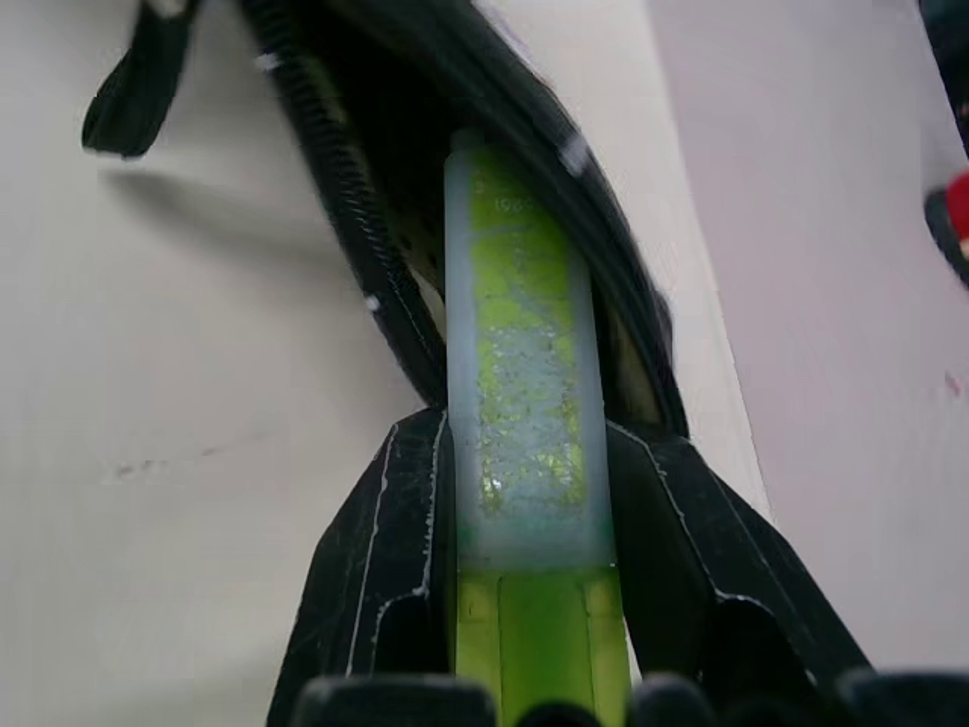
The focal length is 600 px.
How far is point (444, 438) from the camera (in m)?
0.084
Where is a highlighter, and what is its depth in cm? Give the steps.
Pixel: (524, 349)
Endpoints: (452, 434), (606, 430)
Size in pixels = sqrt((606 - 452)^2 + (434 - 430)^2) = 154 px
True size ≈ 2.3 cm
Distance from the camera = focal length * true size / size in pixels = 600 * 2.3 / 154 = 9.0 cm
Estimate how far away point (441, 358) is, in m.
0.098
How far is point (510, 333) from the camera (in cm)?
9.2
